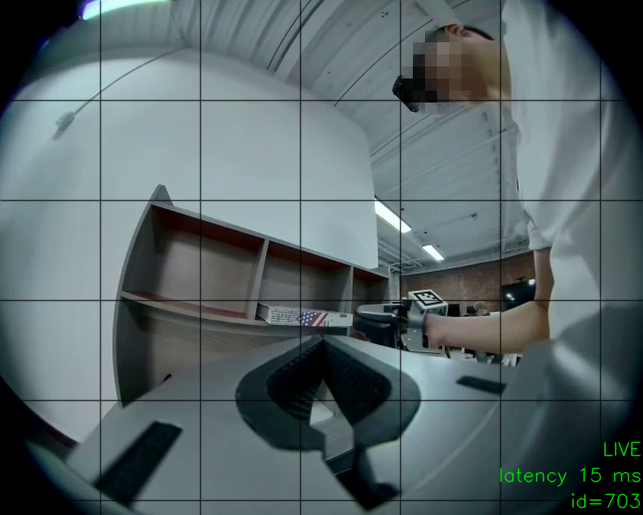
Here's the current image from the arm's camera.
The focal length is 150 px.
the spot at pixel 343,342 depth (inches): 3.6
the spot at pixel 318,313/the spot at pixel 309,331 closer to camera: spot at pixel 318,313
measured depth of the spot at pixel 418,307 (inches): 10.9
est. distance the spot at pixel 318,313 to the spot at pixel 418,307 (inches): 9.8
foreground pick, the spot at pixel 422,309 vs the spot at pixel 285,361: spot at pixel 285,361
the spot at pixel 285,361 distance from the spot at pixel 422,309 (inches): 11.8
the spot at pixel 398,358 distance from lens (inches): 2.5
